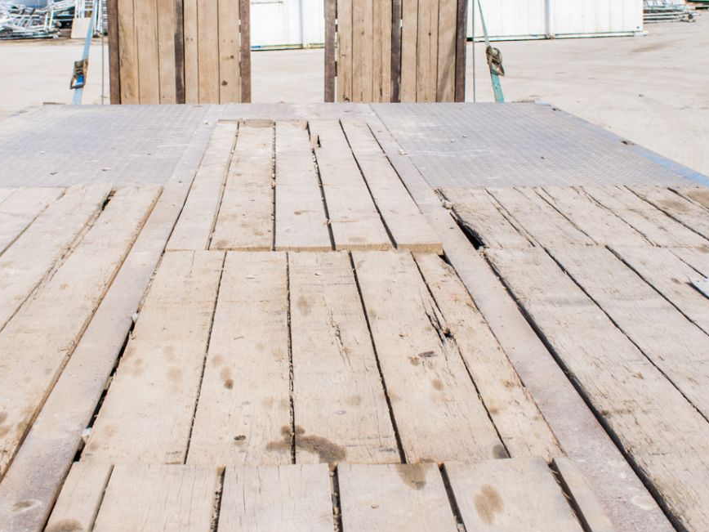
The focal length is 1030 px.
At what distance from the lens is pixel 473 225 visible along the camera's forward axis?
3.77m

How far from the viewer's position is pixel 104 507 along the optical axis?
74.2 inches

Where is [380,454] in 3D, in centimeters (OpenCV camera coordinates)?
(5, 37, 210)

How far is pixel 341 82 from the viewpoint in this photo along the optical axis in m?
8.43

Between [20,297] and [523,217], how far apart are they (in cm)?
186

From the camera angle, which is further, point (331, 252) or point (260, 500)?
point (331, 252)

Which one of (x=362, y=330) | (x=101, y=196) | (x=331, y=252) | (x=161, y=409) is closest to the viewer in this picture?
(x=161, y=409)

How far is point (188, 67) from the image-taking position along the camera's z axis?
8.18 metres

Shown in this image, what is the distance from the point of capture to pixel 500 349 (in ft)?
8.61

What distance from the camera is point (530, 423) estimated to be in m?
2.24

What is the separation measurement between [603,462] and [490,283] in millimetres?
1082

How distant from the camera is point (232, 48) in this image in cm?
817

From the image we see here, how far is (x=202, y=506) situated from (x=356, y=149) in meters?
3.43

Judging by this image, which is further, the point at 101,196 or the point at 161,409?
the point at 101,196

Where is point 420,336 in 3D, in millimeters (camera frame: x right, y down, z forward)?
(166, 177, 2699)

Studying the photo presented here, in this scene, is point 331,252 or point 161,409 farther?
point 331,252

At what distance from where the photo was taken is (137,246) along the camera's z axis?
346 cm

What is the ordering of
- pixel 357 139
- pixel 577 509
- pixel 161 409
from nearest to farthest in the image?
pixel 577 509, pixel 161 409, pixel 357 139

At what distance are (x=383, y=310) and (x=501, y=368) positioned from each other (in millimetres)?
475

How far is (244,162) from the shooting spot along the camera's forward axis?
4.82 meters

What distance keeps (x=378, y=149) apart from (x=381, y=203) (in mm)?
1181

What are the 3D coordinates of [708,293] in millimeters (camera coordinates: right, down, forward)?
(1013, 74, 3054)

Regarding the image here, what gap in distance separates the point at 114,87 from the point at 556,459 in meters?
6.69
